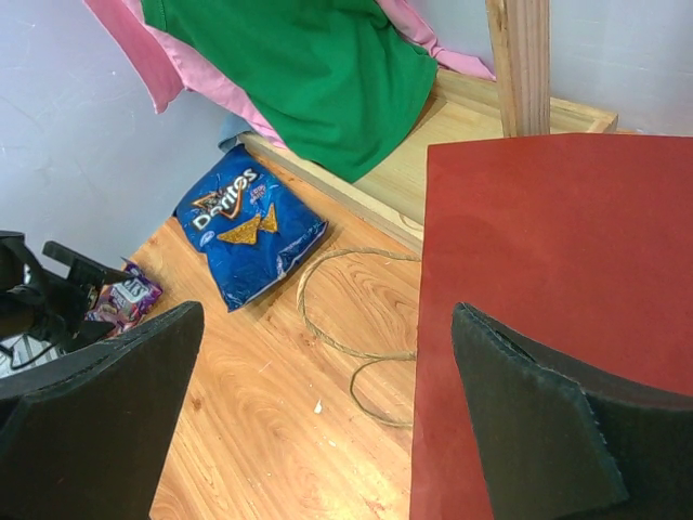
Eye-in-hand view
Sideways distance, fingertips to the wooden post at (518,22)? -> right 125 mm
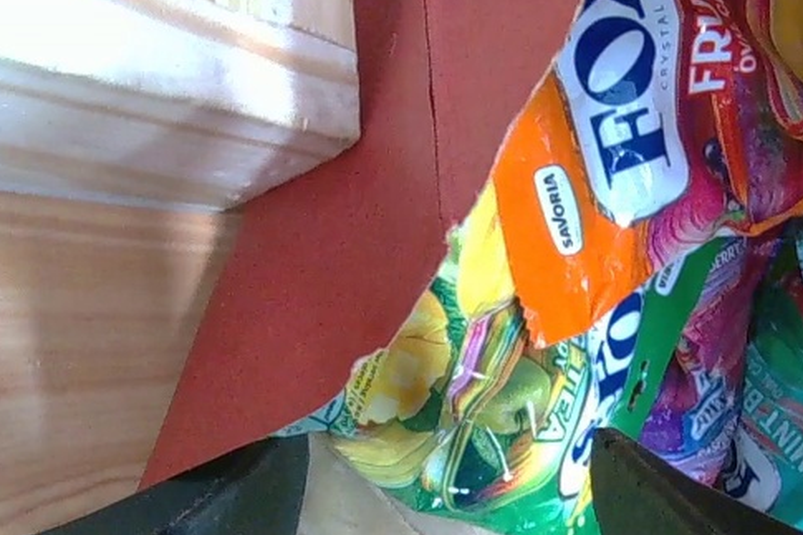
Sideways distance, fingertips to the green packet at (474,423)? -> right 7 mm
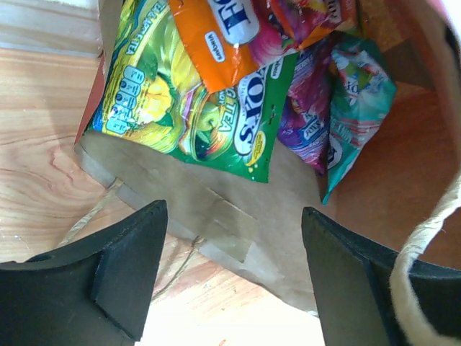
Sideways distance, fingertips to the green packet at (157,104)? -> left 52 mm
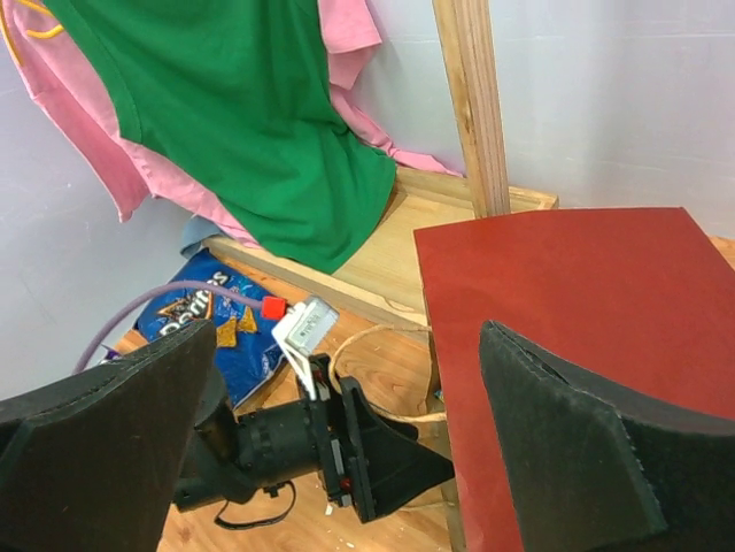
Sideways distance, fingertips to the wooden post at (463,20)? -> right 76 mm
